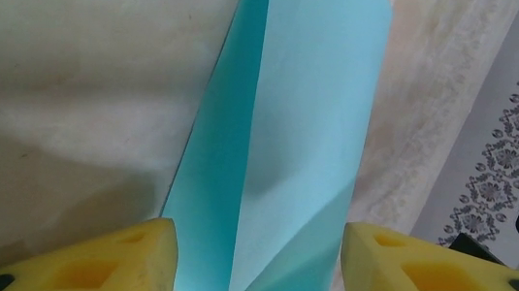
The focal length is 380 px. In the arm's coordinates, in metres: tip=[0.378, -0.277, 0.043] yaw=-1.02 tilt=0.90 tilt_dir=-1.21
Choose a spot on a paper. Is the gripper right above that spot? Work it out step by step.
Paper: pixel (257, 205)
Spot straight below the gripper: (201, 199)
Error right in the image ≈ 0.017 m
Error up in the image ≈ -0.013 m
Image right, in the arm's axes = (cos(yaw), sin(yaw)) = (cos(-1.02), sin(-1.02)) = (0.523, -0.852)
Image up, in the arm's axes = (-sin(yaw), cos(yaw)) = (0.852, 0.523)
Move = error right × image right + error up × image up = 0.017 × (0.523, -0.852) + (-0.013) × (0.852, 0.523) = (-0.002, -0.021) m
New position = tip + move = (0.378, -0.277) + (-0.002, -0.021) = (0.376, -0.298) m
Length of the move = √((-0.002)² + (-0.021)²) = 0.021 m
Lined up (within 0.02 m)? 0.021 ≥ 0.02, so no
